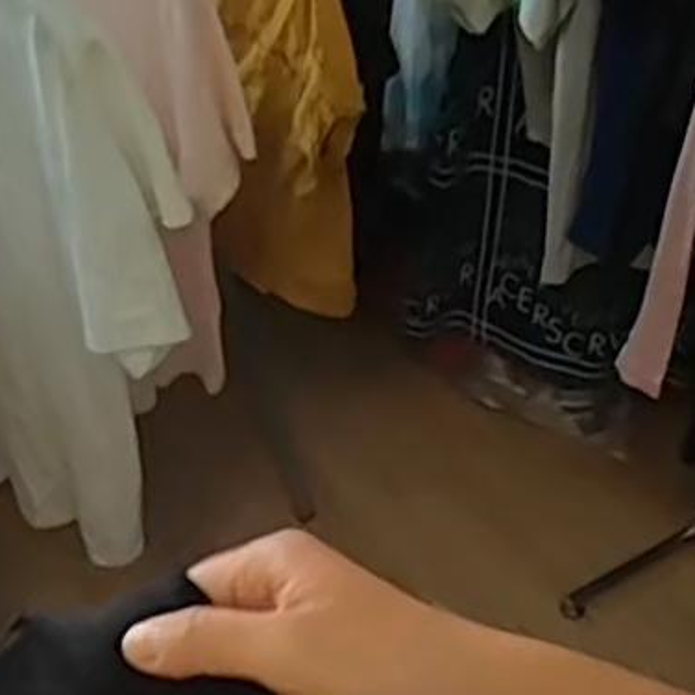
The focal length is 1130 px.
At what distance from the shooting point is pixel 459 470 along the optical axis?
1.80 metres

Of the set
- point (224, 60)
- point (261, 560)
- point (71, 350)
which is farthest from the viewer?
point (71, 350)

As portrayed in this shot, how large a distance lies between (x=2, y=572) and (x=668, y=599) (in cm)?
102.6

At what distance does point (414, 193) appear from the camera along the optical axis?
1.69 m

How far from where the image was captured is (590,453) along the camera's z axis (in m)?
1.81

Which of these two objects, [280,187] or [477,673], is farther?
[280,187]

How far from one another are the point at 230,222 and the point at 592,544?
817 millimetres

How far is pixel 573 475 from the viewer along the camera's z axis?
5.871ft

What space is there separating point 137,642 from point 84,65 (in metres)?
0.63

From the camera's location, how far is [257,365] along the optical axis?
70.38 inches

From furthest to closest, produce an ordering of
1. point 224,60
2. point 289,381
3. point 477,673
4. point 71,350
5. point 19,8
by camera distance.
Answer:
1. point 289,381
2. point 71,350
3. point 224,60
4. point 19,8
5. point 477,673

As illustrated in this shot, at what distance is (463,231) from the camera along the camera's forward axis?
1.73 m

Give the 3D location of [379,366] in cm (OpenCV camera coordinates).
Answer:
(5.4, 3.3, 182.6)

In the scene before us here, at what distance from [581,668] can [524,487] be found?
4.687ft

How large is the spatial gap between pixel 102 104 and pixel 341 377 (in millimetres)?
928

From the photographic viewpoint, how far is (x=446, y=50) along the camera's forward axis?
1504 mm

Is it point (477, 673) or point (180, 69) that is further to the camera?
point (180, 69)

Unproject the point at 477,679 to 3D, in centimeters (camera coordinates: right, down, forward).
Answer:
(4.4, 11.2, 37.4)

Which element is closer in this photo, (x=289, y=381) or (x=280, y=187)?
(x=280, y=187)

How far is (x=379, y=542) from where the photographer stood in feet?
6.00

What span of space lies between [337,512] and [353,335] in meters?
0.29

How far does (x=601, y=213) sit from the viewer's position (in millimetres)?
1503

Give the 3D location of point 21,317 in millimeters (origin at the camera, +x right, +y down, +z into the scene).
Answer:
(-313, -27, 1125)
